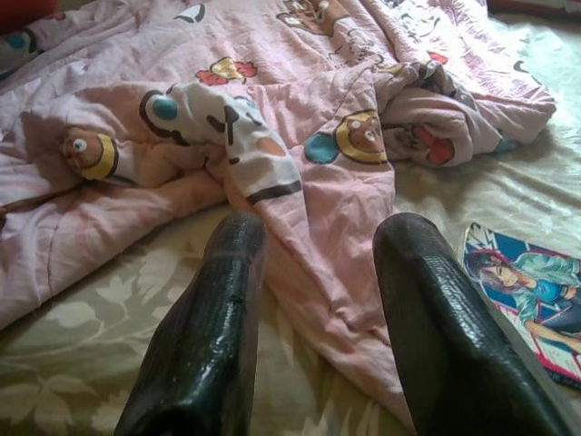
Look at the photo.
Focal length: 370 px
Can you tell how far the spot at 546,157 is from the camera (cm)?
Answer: Roughly 50.1 cm from the viewpoint.
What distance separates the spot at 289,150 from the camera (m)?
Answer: 0.386 m, roughly.
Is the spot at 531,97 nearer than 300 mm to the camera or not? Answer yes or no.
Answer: no
